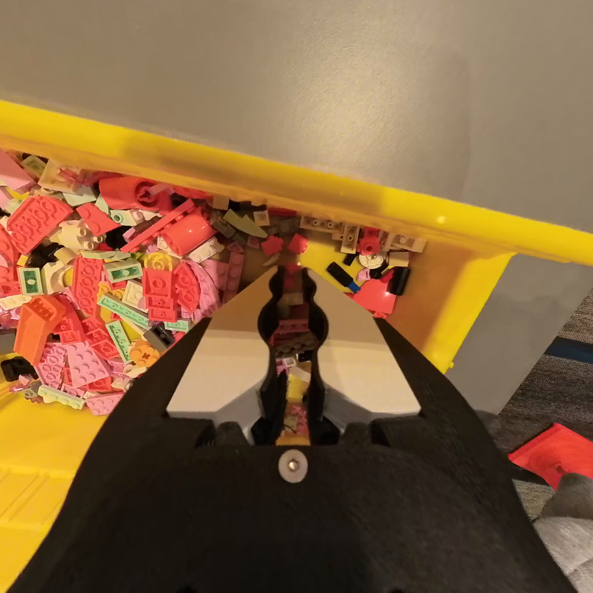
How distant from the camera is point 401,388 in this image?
7.0 centimetres

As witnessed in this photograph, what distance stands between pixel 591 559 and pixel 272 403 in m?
0.302

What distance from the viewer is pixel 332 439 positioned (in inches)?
7.72

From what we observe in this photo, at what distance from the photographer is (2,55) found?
11.7cm

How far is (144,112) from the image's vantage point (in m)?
0.125

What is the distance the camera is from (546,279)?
6.11 inches

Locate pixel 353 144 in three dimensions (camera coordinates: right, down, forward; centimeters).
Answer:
(2.9, -7.8, 12.9)

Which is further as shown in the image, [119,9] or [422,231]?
[119,9]

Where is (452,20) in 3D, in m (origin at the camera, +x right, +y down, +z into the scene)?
(0.068, -0.120, 0.108)

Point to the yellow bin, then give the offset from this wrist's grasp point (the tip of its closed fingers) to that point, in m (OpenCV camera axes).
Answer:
[321, 189], offset (0.004, -0.004, -0.108)

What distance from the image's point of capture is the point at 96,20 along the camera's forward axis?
0.111 m

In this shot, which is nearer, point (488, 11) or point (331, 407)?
point (331, 407)

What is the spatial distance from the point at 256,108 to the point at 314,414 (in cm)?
19.8

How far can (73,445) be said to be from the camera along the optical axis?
17.9cm

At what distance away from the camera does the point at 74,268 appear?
0.496 ft

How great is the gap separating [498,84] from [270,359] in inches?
6.41

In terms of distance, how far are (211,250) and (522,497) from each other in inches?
78.67
